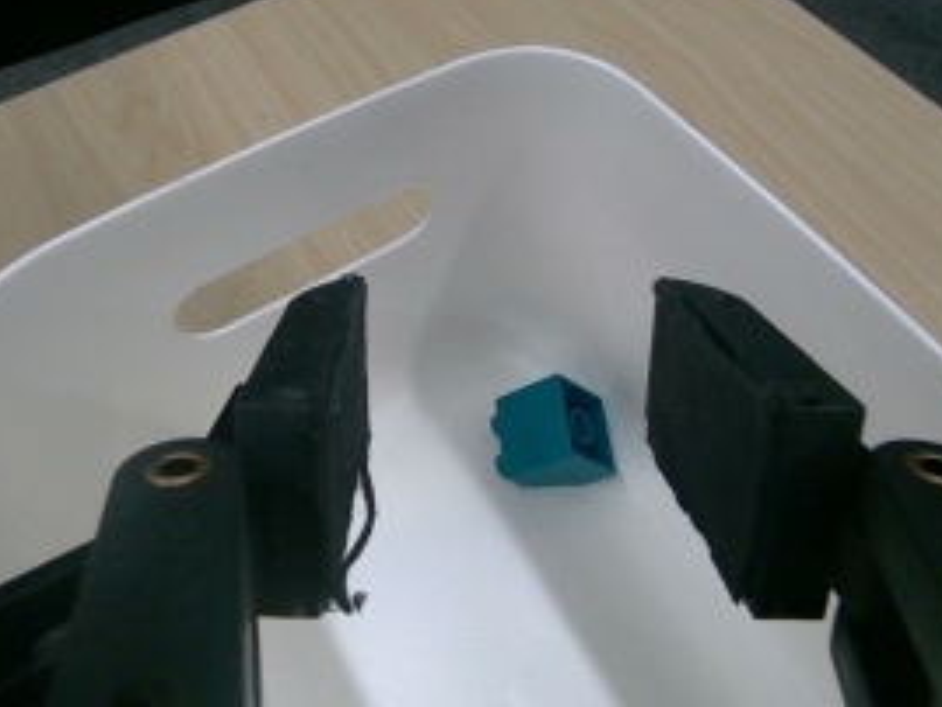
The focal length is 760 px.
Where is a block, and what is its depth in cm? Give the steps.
Location: (555, 432)
Opposite edges: (496, 436), (607, 426)
Size in pixels = √((607 − 496)² + (436 − 426)²) = 111 px
Real size ≈ 4.1 cm
Distance from the camera = focal length × real size ÷ size in pixels = 760 × 4.1 ÷ 111 = 28.1 cm
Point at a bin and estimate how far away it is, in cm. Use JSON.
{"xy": [54, 302], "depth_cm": 17.9}
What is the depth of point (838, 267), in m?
0.16
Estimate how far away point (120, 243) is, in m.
0.18
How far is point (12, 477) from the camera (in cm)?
16.7
